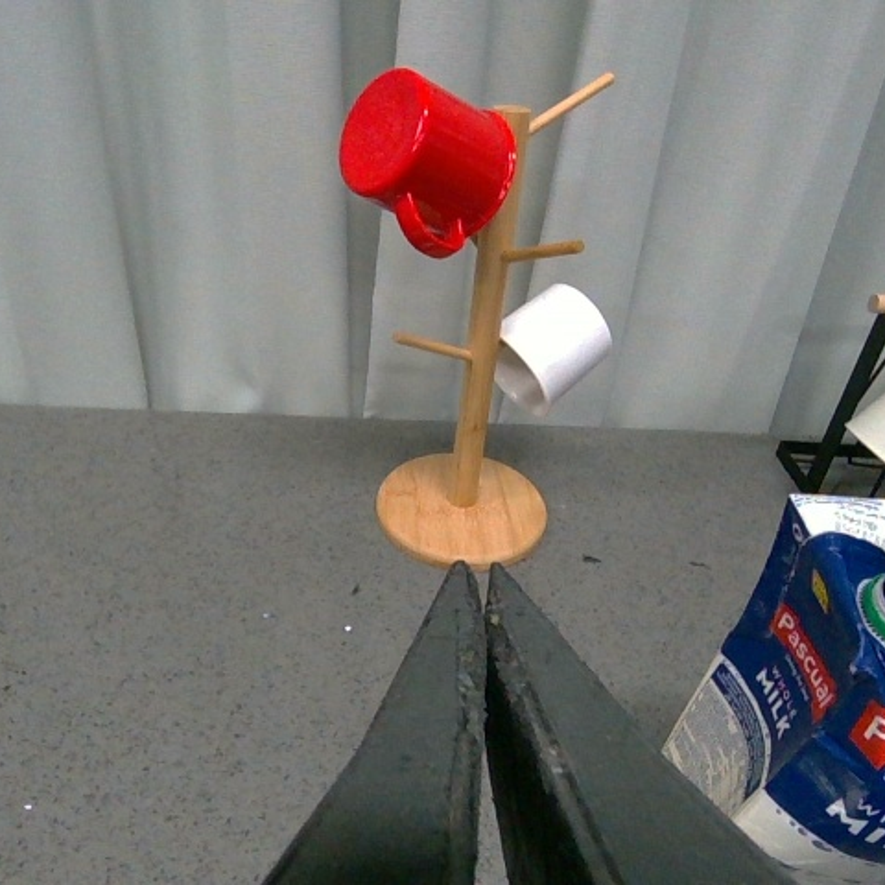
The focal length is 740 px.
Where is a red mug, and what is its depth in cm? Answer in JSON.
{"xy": [426, 155], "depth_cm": 36.3}
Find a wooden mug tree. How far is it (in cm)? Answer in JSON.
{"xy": [461, 498], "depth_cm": 56.0}
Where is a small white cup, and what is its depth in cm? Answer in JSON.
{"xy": [554, 343], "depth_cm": 49.0}
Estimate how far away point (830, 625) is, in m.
0.251
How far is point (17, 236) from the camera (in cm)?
58.7
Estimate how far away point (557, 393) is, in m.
0.504
